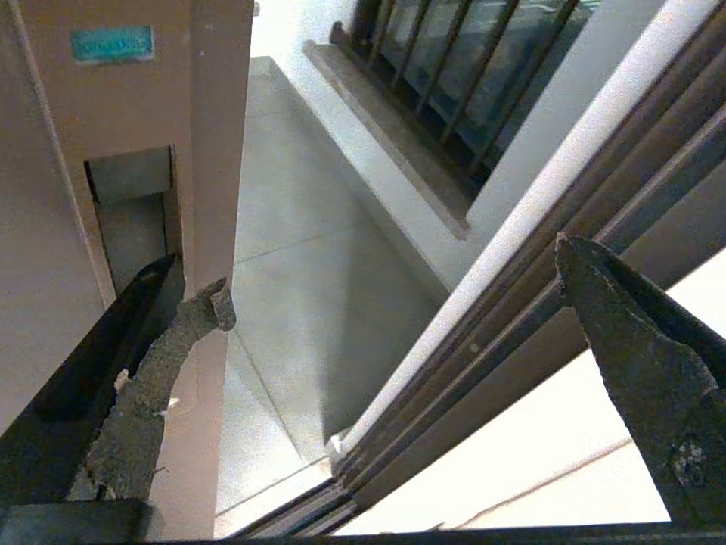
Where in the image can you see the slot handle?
[131,213]

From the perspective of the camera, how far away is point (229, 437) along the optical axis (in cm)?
111.1

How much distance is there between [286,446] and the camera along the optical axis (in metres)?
1.14

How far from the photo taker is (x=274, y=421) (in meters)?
1.17

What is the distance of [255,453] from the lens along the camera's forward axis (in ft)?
3.66

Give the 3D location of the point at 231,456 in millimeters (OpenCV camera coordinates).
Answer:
(-300, 417, 1092)

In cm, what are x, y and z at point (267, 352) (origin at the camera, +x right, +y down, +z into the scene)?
(-24.7, 20.6, 124.8)

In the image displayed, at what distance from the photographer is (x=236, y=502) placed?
105.6cm

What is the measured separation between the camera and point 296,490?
3.632 ft

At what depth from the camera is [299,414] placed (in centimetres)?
119.0

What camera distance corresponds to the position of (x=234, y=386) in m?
1.17

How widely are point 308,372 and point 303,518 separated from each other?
1.116 feet

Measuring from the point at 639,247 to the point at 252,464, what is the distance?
0.97m
